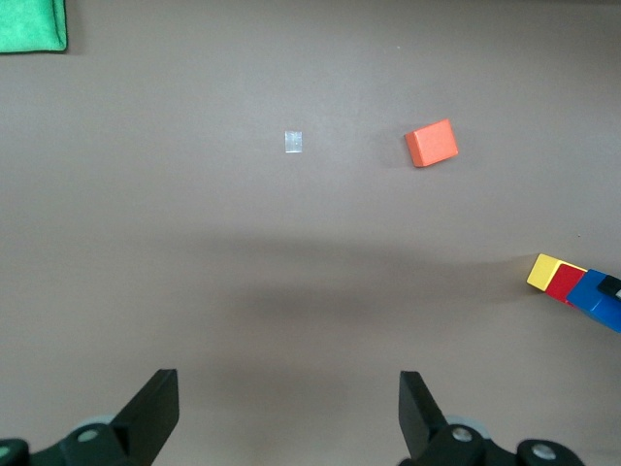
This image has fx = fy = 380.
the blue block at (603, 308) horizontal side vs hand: Right
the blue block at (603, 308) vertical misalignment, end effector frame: Down 4.2cm
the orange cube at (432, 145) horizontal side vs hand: Right
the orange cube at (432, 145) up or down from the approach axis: Up
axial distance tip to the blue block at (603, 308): 25.9cm
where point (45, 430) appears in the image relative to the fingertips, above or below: Below
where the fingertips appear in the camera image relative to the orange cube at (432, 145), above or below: Below
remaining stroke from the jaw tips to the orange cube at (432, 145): 35.1cm
